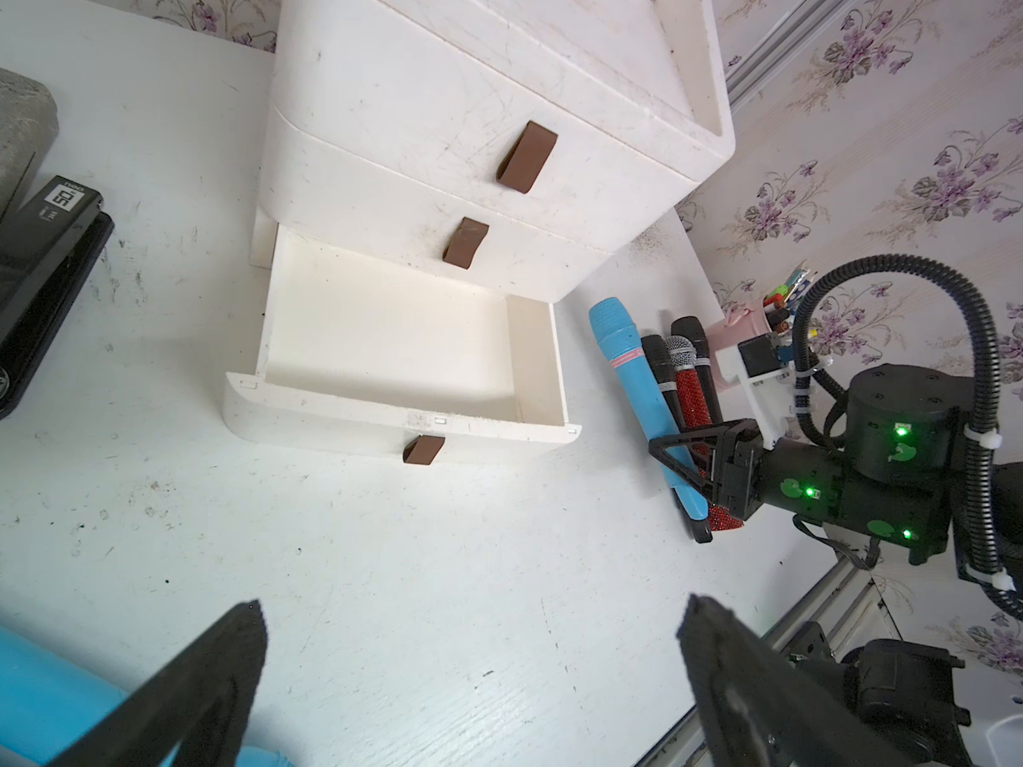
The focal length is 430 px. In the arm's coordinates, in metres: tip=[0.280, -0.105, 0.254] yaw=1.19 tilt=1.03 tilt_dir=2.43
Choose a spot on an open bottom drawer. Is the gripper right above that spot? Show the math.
Open bottom drawer: at (335, 415)
Going straight down, the gripper lands at: (304, 616)
Offset right in the image ≈ -0.011 m, ignoring height (the point only appears right of the landing spot because of the viewpoint)
Offset up in the image ≈ 0.105 m
Image right, in the arm's axes = (cos(yaw), sin(yaw)) = (cos(1.19), sin(1.19)) = (0.372, 0.928)
Image up, in the arm's axes = (-sin(yaw), cos(yaw)) = (-0.928, 0.372)
Move = offset right · image right + offset up · image up = -0.011 · (0.372, 0.928) + 0.105 · (-0.928, 0.372) = (-0.102, 0.029) m
Goal = tip + move = (0.280, -0.105) + (-0.102, 0.029) = (0.178, -0.076) m
Distance to move = √((-0.102)² + 0.029²) = 0.106 m
Lined up (within 0.02 m)? 0.106 ≥ 0.02, so no
